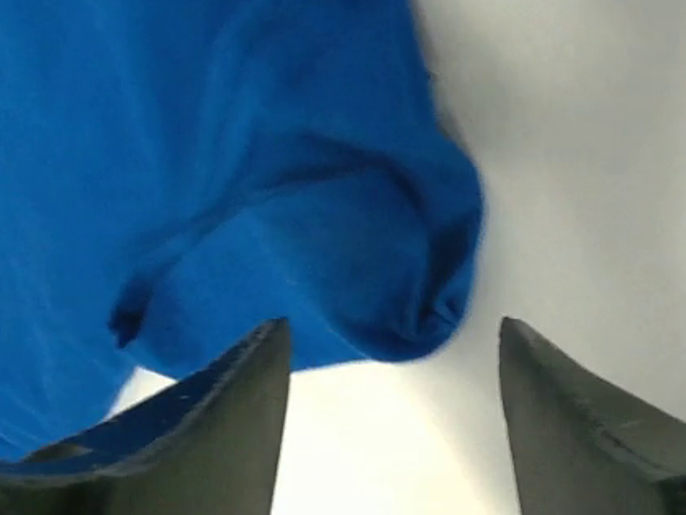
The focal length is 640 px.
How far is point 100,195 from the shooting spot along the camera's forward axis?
234 millimetres

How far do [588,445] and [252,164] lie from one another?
0.422 ft

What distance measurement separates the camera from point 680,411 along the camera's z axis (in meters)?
0.17

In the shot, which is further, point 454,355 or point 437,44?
point 454,355

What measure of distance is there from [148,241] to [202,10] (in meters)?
0.08

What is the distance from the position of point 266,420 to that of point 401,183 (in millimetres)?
79

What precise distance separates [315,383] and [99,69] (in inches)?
5.49

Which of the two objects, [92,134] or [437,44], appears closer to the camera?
[437,44]

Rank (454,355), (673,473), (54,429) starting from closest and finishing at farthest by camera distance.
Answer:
(673,473) < (454,355) < (54,429)

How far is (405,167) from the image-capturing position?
0.17 m

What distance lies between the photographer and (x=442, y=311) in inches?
6.98

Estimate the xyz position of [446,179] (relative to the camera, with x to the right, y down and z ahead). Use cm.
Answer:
(2.8, -2.2, 17.1)

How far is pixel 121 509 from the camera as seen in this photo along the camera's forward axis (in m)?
0.06

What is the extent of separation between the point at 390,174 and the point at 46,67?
13.4 cm

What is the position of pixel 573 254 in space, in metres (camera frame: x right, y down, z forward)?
(0.063, -0.001, 0.172)

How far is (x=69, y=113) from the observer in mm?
230

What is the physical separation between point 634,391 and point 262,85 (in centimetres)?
13.5

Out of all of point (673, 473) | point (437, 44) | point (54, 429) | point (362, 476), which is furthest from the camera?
point (54, 429)

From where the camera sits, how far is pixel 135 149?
0.693 ft

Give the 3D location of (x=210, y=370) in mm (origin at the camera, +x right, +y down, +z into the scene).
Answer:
(-22, 19, 110)

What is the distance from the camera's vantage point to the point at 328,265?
0.581 feet

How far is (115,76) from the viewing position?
0.671 feet

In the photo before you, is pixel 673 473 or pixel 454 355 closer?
pixel 673 473
